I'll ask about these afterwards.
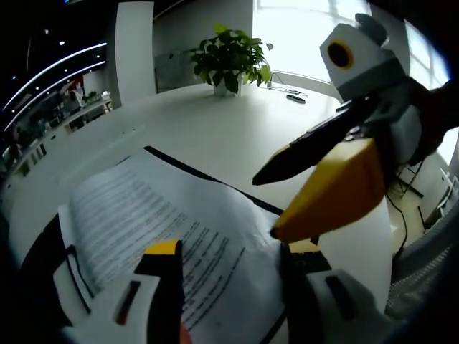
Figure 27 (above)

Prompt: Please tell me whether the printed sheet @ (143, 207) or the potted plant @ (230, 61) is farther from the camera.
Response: potted plant

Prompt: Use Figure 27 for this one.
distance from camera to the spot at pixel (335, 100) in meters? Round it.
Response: 0.97

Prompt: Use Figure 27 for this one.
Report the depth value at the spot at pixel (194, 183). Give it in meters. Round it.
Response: 0.18

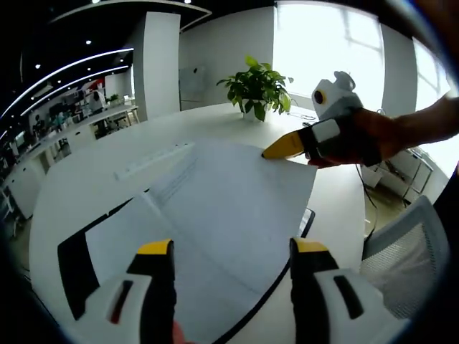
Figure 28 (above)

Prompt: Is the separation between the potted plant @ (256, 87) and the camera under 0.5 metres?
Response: No.

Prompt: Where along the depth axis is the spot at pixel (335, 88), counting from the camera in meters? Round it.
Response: 0.15

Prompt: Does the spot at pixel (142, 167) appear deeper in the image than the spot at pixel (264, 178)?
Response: Yes.

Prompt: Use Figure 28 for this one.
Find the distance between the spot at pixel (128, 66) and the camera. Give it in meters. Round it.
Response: 4.29

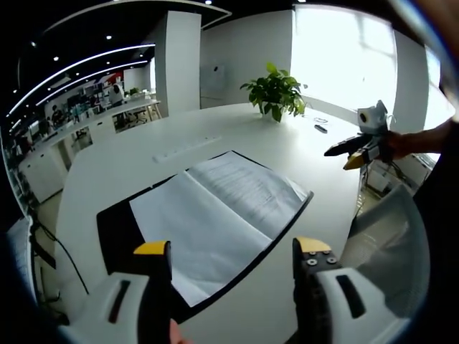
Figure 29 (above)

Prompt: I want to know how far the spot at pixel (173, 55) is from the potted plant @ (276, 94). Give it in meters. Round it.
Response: 2.41

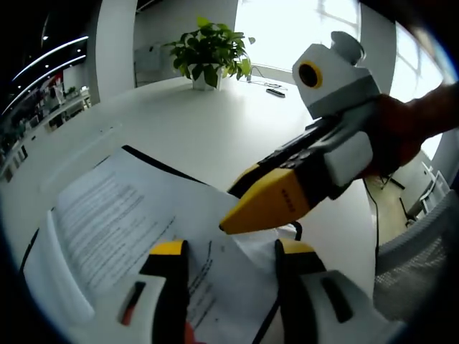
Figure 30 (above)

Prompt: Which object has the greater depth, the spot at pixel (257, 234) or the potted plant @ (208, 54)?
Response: potted plant @ (208, 54)

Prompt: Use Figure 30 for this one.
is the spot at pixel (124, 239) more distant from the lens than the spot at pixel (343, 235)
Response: No.

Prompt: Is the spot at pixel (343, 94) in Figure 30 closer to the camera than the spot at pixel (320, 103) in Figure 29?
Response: Yes.

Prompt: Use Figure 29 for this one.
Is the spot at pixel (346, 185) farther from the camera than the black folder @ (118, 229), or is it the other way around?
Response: spot at pixel (346, 185)

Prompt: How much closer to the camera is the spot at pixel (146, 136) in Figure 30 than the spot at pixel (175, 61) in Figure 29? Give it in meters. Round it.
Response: 1.79

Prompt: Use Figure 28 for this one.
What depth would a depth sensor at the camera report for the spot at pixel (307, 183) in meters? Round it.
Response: 0.16

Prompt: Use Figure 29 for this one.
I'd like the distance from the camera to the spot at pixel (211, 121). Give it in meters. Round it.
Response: 0.86

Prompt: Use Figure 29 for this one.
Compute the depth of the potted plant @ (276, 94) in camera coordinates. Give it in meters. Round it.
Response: 0.74

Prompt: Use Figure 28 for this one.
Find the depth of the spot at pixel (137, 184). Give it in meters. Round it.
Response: 0.32

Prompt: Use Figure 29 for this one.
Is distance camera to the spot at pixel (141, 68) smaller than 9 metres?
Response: Yes.

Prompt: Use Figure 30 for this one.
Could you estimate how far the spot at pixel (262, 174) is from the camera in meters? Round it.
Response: 0.14

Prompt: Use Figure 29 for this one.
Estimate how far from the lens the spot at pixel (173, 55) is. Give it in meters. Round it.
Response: 1.94

